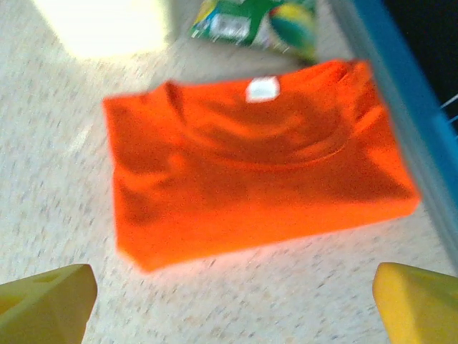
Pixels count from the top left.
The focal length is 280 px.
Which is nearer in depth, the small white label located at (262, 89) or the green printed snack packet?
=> small white label
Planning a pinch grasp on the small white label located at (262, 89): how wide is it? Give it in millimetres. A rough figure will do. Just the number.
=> 20
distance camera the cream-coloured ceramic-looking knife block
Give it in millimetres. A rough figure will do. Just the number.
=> 244
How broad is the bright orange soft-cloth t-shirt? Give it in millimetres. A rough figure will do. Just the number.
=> 134
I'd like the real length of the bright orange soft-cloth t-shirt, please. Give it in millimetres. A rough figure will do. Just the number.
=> 238
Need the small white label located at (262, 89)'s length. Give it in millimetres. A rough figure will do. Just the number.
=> 29
